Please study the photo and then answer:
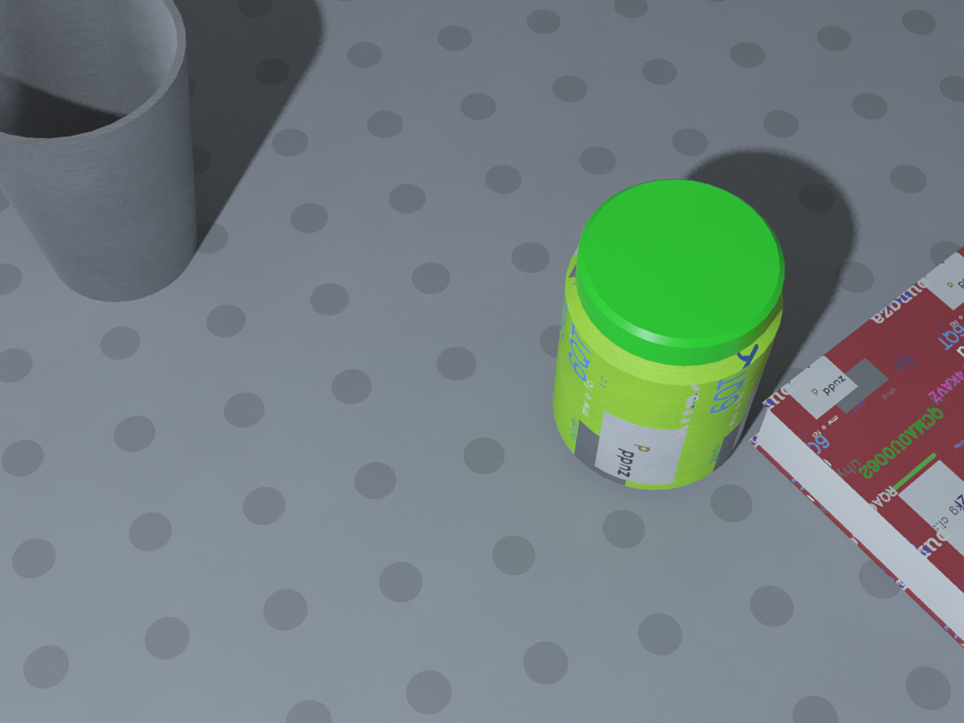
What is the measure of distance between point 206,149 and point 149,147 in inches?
4.67

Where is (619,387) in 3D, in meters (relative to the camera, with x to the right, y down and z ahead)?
(0.045, 0.009, 0.476)

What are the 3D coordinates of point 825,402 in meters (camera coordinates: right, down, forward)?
(0.124, 0.015, 0.522)

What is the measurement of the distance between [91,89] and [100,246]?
0.07 meters

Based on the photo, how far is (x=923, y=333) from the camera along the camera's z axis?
0.54 meters

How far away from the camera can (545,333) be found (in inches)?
22.48

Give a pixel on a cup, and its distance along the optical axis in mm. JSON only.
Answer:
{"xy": [116, 173], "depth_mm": 498}

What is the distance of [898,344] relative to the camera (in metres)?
0.54

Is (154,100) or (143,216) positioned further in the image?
(143,216)

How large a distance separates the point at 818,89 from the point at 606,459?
22.2cm

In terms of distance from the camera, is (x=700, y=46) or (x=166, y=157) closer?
(x=166, y=157)

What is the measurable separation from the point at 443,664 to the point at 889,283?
240mm

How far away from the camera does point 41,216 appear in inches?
20.47

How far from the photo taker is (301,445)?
0.54 metres

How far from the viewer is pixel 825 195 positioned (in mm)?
609

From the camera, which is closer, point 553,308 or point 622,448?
point 622,448

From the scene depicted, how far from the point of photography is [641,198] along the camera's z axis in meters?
0.48

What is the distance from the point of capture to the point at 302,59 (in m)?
0.64
